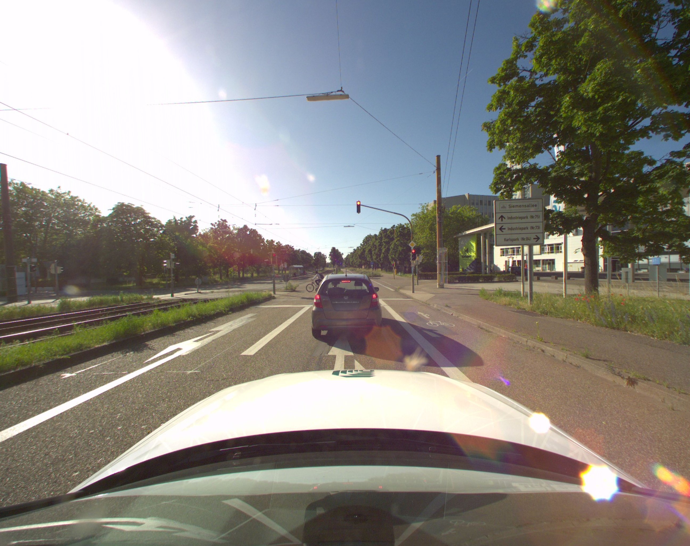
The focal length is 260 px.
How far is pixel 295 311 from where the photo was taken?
34.2 ft

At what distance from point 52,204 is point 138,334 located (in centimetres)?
5667

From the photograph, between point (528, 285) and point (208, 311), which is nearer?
point (208, 311)

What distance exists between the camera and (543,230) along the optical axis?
1176cm

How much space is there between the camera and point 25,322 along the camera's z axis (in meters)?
9.46

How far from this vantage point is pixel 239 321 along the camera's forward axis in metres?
8.33

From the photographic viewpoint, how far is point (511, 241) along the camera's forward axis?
1011 cm

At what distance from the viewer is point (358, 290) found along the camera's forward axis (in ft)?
23.8

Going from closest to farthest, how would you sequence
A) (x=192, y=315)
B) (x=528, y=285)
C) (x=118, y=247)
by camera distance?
(x=192, y=315), (x=528, y=285), (x=118, y=247)

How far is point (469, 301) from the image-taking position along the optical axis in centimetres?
1237

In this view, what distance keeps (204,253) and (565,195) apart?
166ft

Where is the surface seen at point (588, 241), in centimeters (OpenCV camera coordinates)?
(987, -121, 1065)

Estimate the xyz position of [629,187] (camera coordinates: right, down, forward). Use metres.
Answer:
(9.94, -2.94, 9.17)

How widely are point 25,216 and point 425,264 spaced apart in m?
66.1

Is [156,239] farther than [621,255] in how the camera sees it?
Yes

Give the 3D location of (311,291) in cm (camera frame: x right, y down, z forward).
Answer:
(-310, 162, 2109)

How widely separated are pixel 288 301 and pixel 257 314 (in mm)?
4437

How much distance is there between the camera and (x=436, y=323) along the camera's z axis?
7657mm

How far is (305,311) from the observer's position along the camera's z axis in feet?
33.5

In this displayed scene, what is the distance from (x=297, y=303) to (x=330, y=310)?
7.78 m

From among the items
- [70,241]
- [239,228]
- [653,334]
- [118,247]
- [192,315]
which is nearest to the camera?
[653,334]

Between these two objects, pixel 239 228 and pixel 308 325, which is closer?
pixel 308 325

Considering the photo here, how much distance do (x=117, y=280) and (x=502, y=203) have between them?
6379cm
